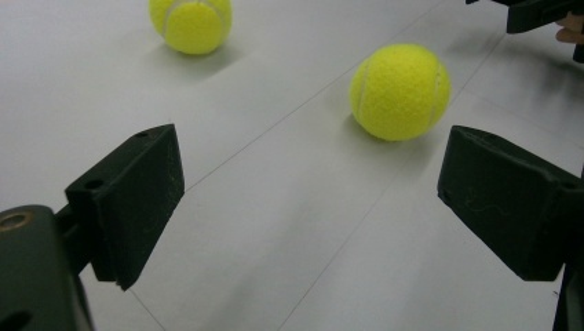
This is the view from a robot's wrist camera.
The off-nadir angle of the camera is 39 deg.
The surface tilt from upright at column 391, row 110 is 13 deg.
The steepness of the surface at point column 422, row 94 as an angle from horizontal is 48 deg.
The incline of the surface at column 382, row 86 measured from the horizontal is 56 deg.
